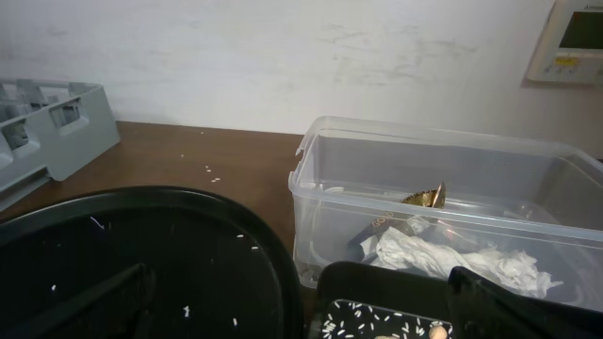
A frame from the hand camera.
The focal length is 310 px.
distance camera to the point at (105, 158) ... 52.3 centimeters
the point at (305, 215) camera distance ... 28.0 centimeters
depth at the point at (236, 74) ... 60.2 centimeters
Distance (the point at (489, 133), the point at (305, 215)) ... 50.1 centimeters
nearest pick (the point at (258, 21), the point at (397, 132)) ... The point at (397, 132)
